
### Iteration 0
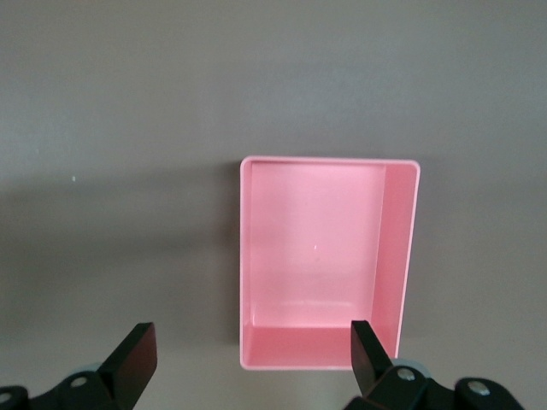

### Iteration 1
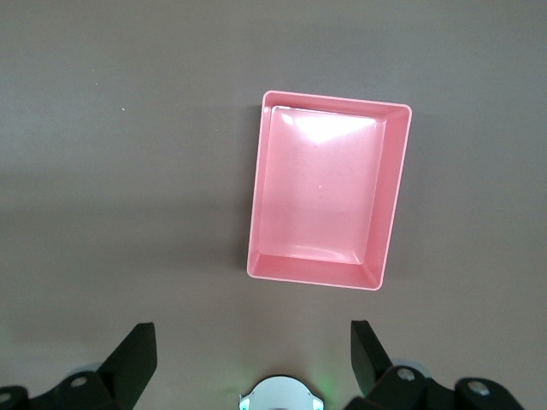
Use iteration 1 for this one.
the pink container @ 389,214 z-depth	58 centimetres
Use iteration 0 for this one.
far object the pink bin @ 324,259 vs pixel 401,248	The pink bin @ 324,259
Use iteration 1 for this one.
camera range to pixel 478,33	59 centimetres
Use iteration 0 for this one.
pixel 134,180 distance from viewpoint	53 centimetres
